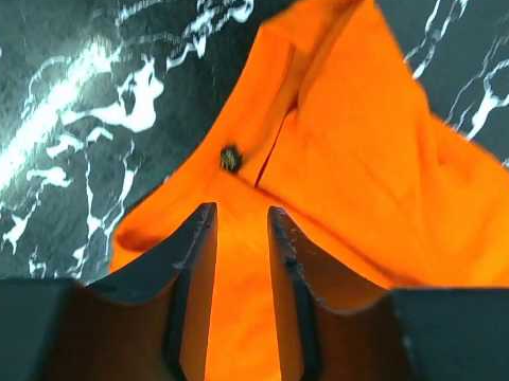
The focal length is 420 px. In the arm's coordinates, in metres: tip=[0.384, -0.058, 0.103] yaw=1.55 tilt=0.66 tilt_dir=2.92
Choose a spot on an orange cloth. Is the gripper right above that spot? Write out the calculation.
Orange cloth: at (338, 138)
Where the gripper would land: (221, 167)
Gap right in the image ≈ 0.063 m
Gap up in the image ≈ 0.018 m
Image right, in the arm's axes = (cos(yaw), sin(yaw)) = (cos(1.55), sin(1.55)) = (0.021, 1.000)
Image up, in the arm's axes = (-sin(yaw), cos(yaw)) = (-1.000, 0.021)
Move = gap right * image right + gap up * image up = 0.063 * (0.021, 1.000) + 0.018 * (-1.000, 0.021) = (-0.017, 0.063) m
Goal = tip + move = (0.384, -0.058) + (-0.017, 0.063) = (0.367, 0.005) m
Distance to move = sqrt((-0.017)^2 + 0.063^2) = 0.065 m
Lined up (within 0.02 m)? 0.065 >= 0.02, so no
